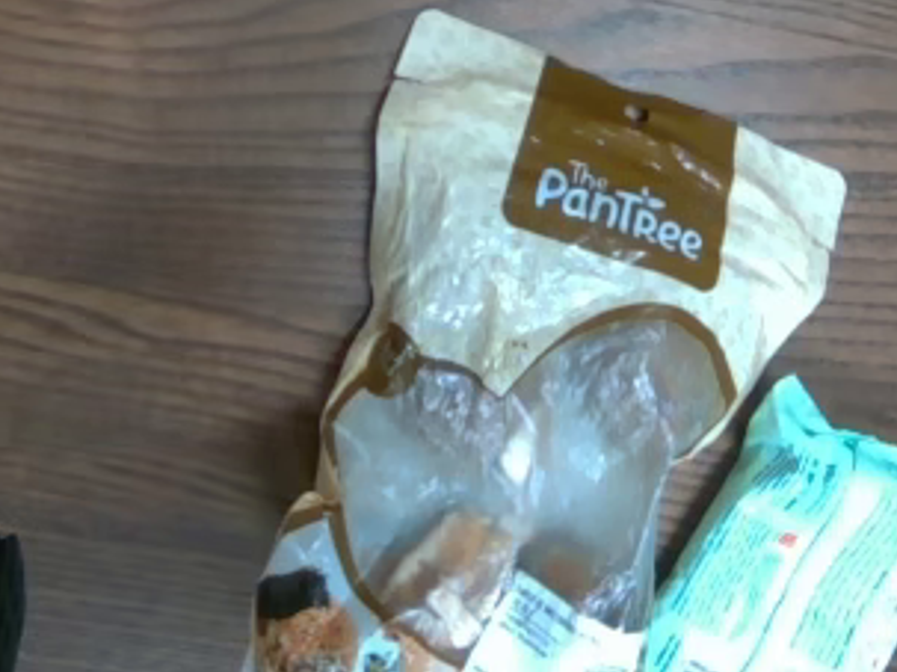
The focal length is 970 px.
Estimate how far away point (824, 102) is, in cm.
32.6
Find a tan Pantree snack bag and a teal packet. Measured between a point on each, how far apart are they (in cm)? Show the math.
Tan Pantree snack bag: pixel (605, 232), depth ~ 28.5 cm
Teal packet: pixel (809, 560), depth ~ 30.2 cm
Offset across the image ~ 12.4 cm
Depth offset = 30.2 - 28.5 = 1.7 cm
Straight-line distance = sqrt(offset across the image**2 + depth offset**2) = sqrt(12.4**2 + 1.7**2) = 12.5 cm
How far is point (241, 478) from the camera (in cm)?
31.0
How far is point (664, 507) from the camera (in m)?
0.32
